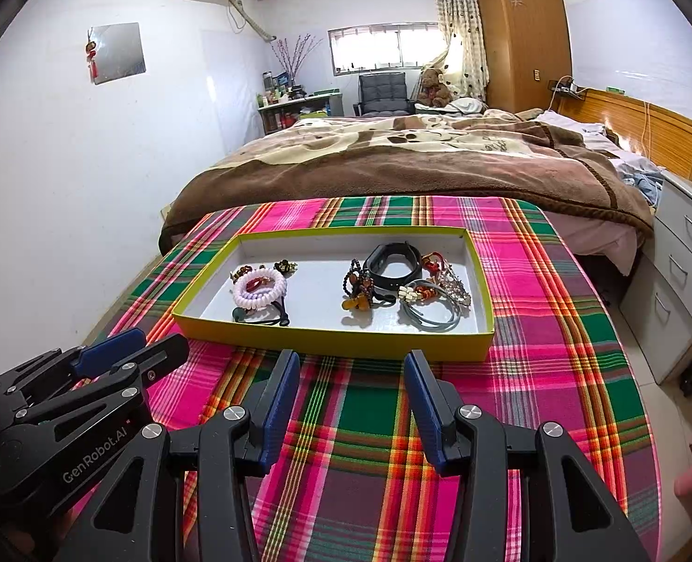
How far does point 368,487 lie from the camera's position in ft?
0.452

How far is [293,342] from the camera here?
216 mm

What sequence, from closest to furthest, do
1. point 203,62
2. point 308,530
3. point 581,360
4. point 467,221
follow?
point 308,530 → point 581,360 → point 467,221 → point 203,62

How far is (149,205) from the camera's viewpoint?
1.349 m

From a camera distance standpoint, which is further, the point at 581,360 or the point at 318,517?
the point at 581,360

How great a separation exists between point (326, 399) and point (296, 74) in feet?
10.436

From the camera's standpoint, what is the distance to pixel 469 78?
2.047 meters

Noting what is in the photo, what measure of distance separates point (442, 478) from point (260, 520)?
11.3 centimetres

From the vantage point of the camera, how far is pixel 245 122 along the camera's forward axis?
7.128 ft

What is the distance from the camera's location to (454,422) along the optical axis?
7.0 cm

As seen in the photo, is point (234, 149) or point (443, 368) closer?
point (443, 368)

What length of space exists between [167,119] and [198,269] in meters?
1.691

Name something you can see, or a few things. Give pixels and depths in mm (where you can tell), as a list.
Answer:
- pale lilac coil bracelet (259,290)
- shallow yellow-green tray (332,343): 205 mm
- black band (395,263)
- amber bead bracelet (359,292)

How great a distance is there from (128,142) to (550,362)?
1849 millimetres

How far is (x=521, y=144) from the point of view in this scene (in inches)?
36.23

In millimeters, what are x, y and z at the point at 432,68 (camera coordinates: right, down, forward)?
(811, -2025, 2081)

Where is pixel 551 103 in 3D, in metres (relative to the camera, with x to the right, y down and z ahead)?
(1.524, -1.333, 1.410)

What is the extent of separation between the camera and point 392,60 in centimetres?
224.6
